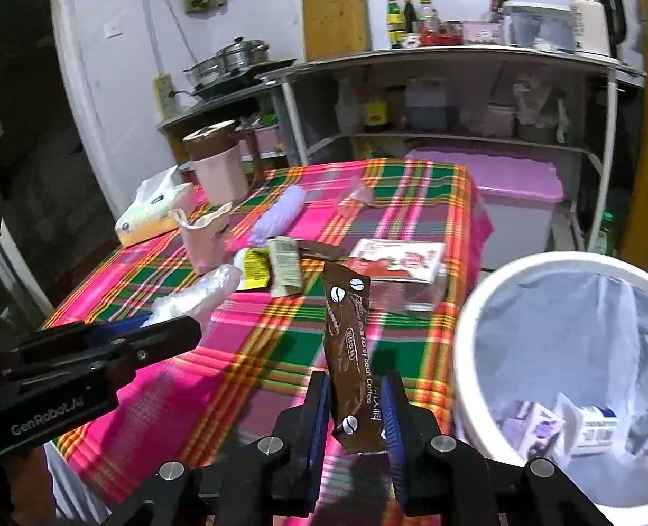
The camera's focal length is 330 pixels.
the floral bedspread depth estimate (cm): Not in the image
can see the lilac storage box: True
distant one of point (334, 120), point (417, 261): point (334, 120)
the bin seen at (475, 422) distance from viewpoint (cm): 14.7
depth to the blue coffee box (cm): No blue coffee box visible
